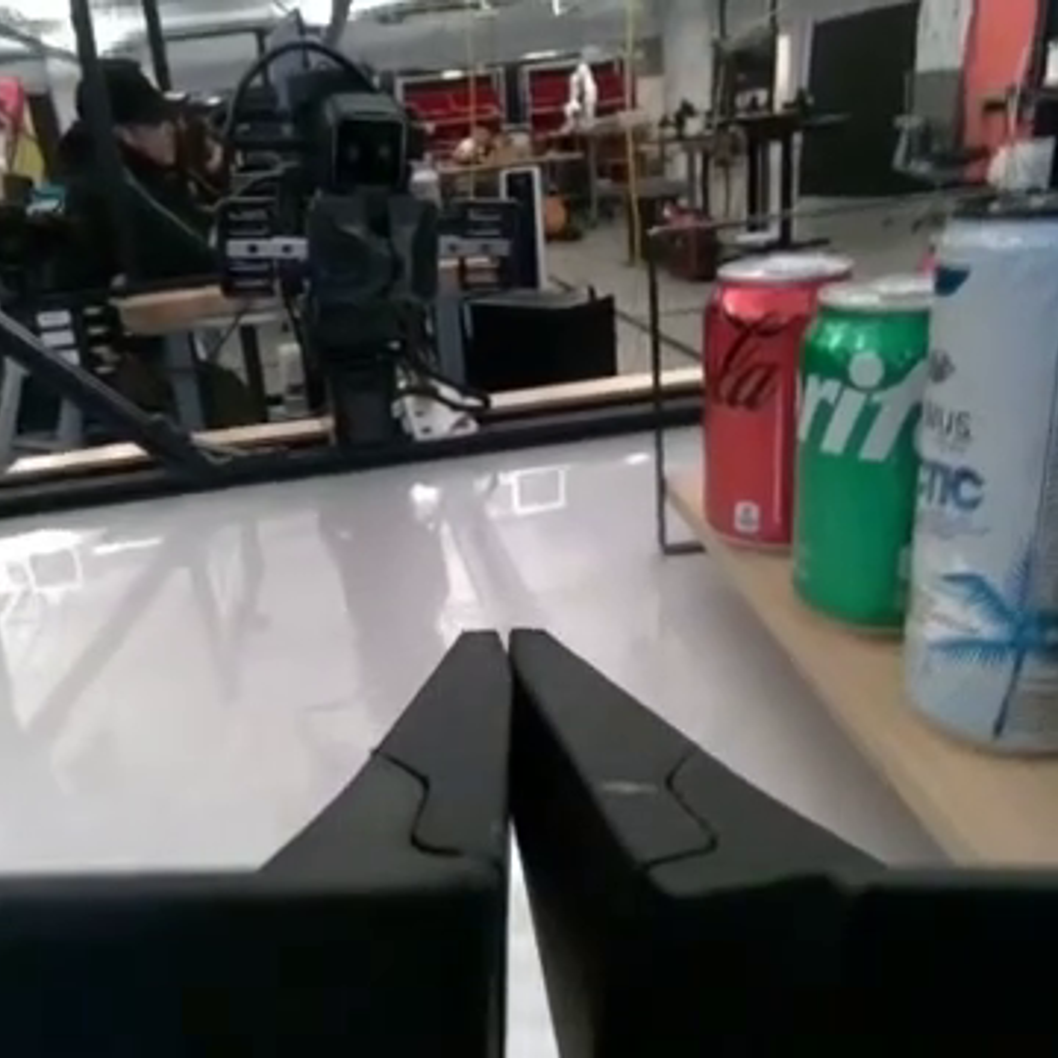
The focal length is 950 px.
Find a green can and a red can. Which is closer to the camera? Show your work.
Green can: at (865, 348), depth: about 31.4 cm
Red can: at (759, 307), depth: about 39.2 cm
Compare the depths: 31.4 < 39.2
Closer: green can
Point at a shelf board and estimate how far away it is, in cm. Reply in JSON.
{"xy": [1015, 809], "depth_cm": 25.9}
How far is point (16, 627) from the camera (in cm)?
56.0
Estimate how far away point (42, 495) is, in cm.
76.5
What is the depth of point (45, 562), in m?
0.652
